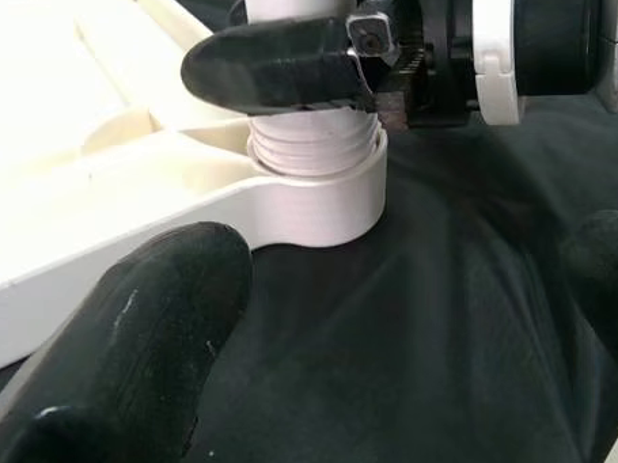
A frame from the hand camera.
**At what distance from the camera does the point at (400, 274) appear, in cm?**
~21.4 cm

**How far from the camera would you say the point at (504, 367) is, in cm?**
~18.0 cm

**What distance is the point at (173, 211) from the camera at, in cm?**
~19.2 cm

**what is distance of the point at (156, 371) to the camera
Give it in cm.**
~6.8 cm

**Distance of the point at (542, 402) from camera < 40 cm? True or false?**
True

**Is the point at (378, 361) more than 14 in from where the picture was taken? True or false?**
False

